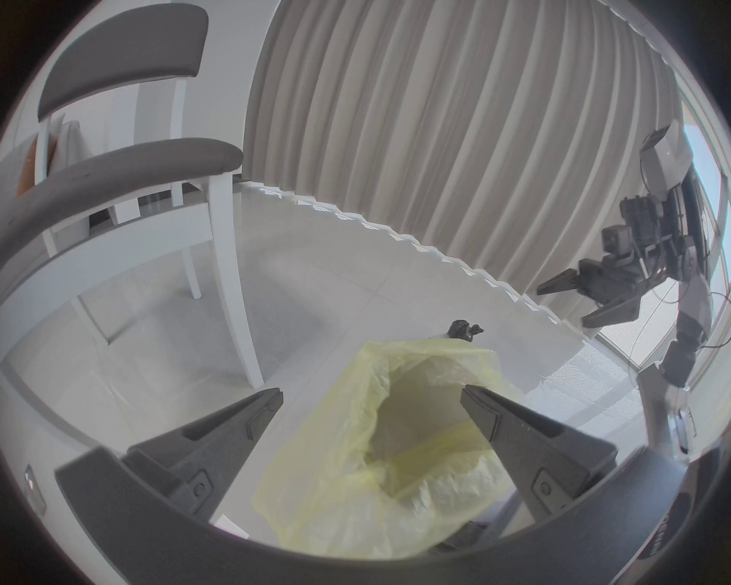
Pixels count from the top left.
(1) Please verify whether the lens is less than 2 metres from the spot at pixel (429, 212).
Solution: Yes
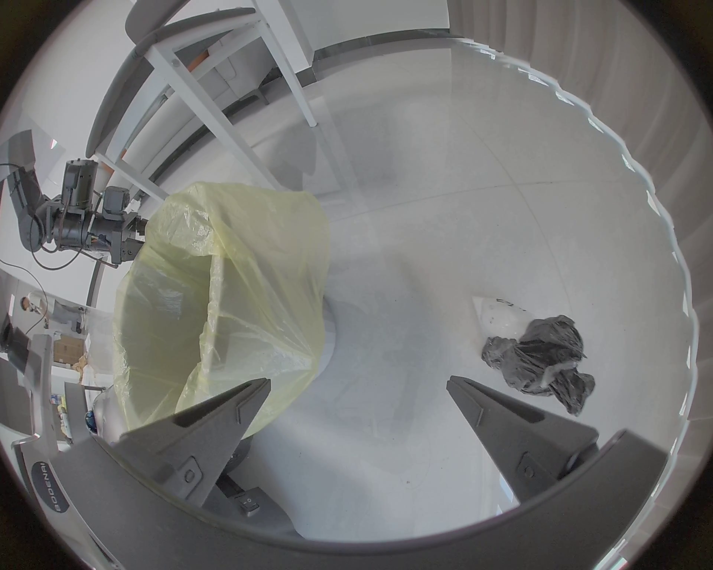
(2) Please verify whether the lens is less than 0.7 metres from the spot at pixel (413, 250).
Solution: Yes
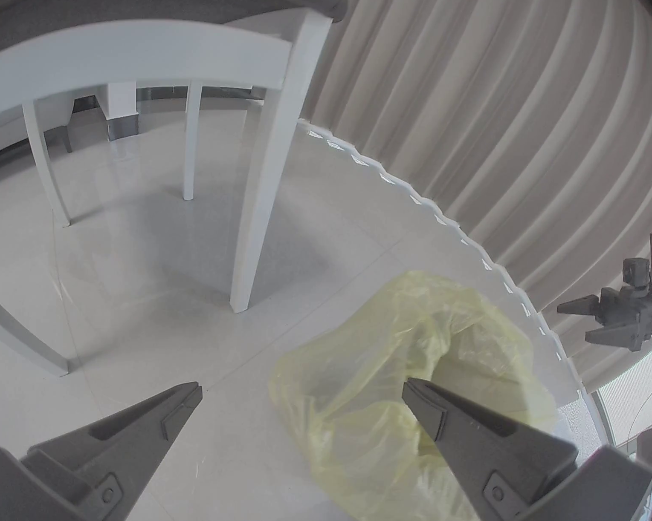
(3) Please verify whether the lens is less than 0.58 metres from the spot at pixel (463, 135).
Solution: No
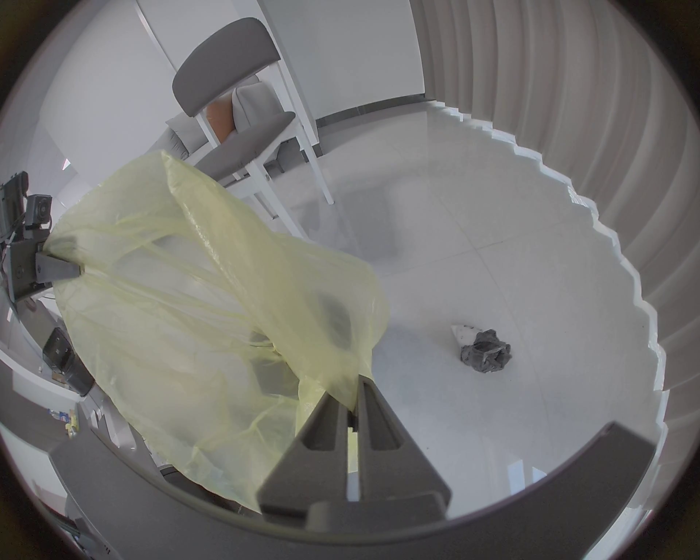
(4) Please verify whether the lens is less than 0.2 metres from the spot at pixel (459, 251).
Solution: No
